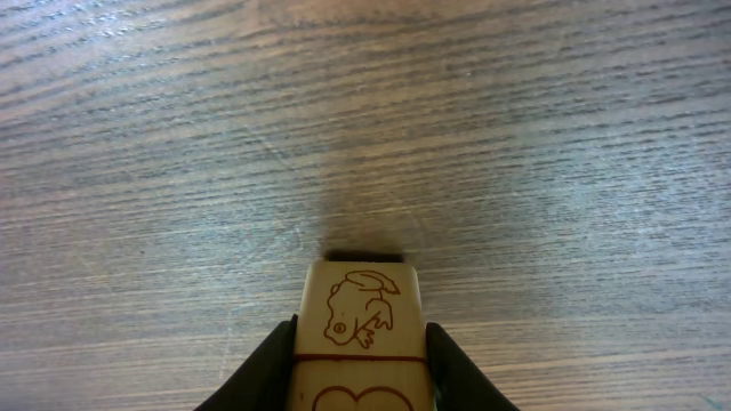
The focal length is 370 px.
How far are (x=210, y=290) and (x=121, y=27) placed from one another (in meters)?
0.078

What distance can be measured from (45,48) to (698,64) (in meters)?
0.136

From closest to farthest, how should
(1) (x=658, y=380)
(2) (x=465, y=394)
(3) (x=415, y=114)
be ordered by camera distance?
(2) (x=465, y=394) → (3) (x=415, y=114) → (1) (x=658, y=380)

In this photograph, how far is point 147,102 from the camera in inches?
3.32

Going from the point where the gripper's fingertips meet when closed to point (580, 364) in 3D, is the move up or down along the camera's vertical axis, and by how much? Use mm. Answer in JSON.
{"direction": "down", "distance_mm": 24}

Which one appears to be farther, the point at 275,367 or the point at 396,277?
the point at 396,277

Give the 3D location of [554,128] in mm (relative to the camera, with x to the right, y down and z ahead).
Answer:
(44, -17, 84)

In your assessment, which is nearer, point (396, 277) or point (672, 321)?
point (396, 277)

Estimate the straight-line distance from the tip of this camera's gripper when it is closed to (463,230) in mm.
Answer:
40

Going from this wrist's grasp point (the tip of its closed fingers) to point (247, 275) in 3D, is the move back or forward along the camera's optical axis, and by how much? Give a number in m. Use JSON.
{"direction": "forward", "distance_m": 0.020}

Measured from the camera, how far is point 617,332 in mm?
123

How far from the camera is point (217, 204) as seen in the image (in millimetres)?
100

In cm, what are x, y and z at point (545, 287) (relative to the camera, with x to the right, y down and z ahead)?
(5.6, 2.5, 11.3)

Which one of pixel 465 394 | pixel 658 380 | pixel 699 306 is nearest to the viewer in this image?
pixel 465 394

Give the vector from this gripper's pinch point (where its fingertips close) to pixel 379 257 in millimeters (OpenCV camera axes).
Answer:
(5, -20, 13)

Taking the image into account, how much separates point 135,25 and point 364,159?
56 millimetres

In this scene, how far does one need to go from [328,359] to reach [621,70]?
0.086 meters

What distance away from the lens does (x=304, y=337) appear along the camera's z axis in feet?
0.269

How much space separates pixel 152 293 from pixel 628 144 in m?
0.143

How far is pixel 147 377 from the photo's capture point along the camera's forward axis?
15.2cm

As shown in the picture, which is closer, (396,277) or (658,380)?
(396,277)

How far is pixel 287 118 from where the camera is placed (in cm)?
8.5

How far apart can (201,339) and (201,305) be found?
20 mm

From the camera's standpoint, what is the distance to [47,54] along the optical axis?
7.9cm

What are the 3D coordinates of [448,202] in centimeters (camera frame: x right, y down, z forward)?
(2.3, -0.1, 9.7)

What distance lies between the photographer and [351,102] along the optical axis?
8.2 centimetres

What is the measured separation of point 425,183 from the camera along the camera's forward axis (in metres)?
0.093
